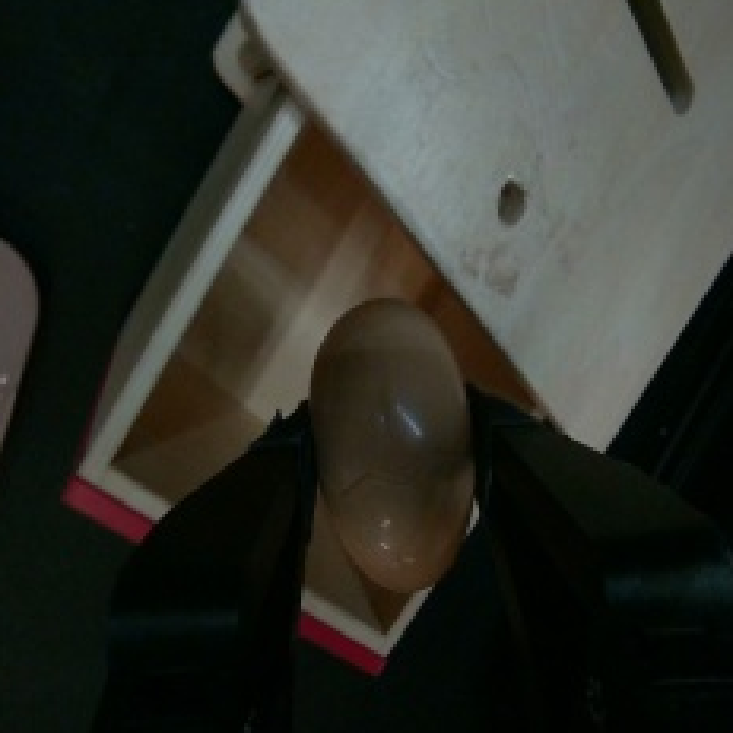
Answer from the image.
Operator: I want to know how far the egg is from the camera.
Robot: approximately 102 mm
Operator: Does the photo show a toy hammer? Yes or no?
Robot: no
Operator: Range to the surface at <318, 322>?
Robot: approximately 221 mm
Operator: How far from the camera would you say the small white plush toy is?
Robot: no small white plush toy in view
